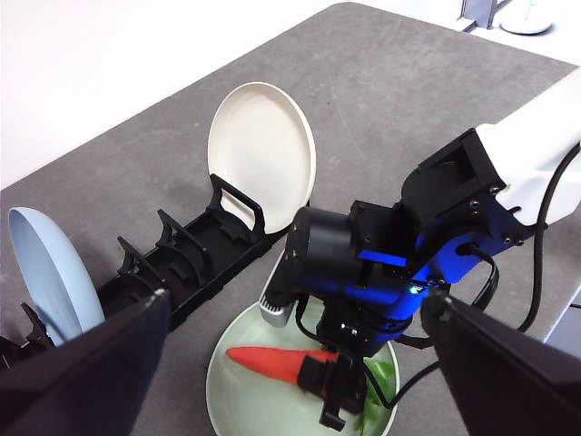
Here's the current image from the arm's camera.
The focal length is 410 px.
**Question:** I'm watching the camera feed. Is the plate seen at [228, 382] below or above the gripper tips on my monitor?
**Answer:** below

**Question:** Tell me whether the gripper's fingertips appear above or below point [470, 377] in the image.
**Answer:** above

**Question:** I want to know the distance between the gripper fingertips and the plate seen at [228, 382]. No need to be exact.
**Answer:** 0.36 meters

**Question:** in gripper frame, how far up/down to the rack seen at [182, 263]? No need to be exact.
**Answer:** down: 0.17 meters

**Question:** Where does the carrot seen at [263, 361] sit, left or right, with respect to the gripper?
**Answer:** left

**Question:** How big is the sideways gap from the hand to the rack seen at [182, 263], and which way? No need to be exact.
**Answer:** left: 0.15 meters

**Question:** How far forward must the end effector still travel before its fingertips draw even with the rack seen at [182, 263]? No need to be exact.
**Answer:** 0.37 meters

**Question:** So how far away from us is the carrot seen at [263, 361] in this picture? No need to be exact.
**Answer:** 0.44 meters

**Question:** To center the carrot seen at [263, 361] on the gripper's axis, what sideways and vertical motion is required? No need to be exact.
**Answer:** left: 0.04 meters, down: 0.23 meters

